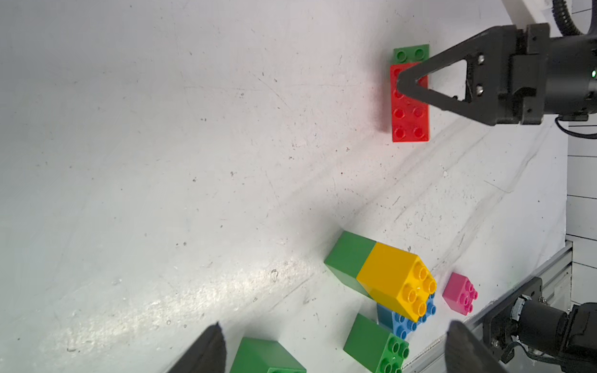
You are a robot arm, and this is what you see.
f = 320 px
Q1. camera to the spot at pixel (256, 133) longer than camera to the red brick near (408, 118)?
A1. no

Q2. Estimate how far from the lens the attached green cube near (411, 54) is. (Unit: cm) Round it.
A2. Its depth is about 28 centimetres.

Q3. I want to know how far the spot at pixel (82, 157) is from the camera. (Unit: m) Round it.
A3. Close to 0.17 metres.

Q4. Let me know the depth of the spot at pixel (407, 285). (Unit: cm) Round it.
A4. Approximately 22 centimetres.

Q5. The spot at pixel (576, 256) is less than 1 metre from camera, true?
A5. yes

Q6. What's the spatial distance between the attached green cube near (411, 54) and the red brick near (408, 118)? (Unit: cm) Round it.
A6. roughly 6 centimetres

